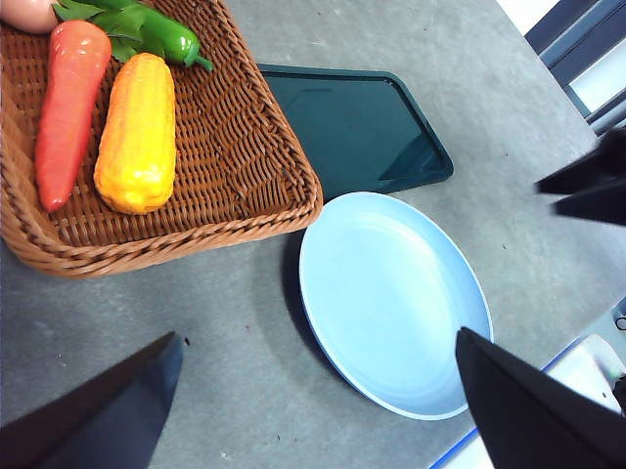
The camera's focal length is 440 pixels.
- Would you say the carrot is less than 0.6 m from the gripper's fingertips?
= yes
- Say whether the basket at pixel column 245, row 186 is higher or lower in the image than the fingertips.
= higher
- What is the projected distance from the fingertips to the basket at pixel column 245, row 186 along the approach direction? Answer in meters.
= 0.241
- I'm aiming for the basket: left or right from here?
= left
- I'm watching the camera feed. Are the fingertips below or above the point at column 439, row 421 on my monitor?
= above
